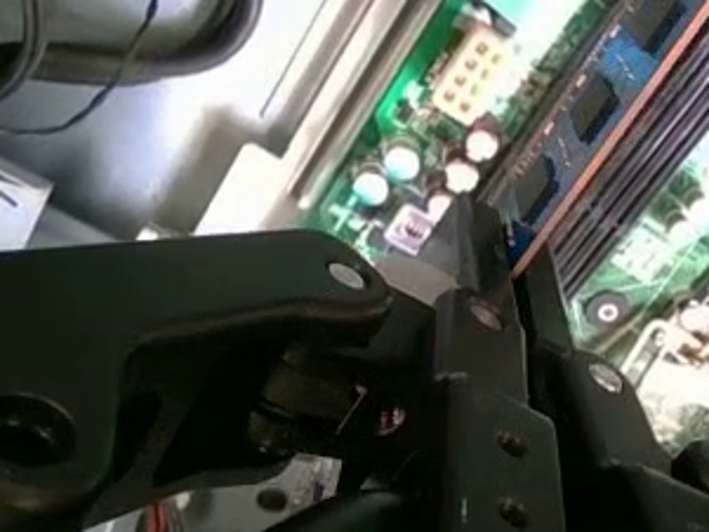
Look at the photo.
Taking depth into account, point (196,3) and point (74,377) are 16cm apart.
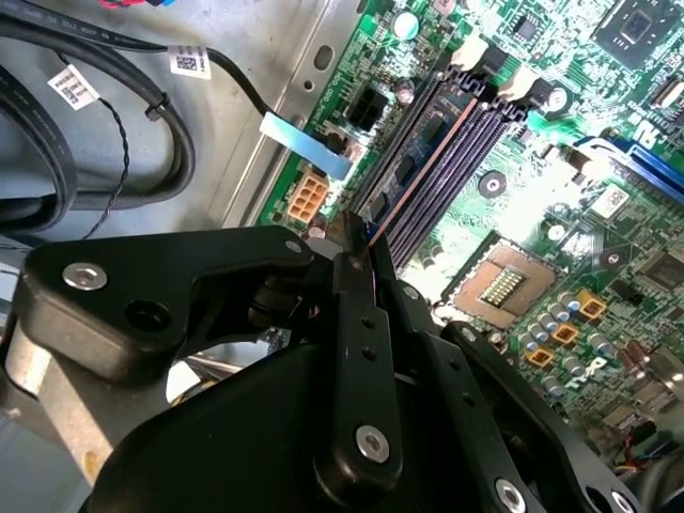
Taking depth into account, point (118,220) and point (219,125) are 7cm apart.
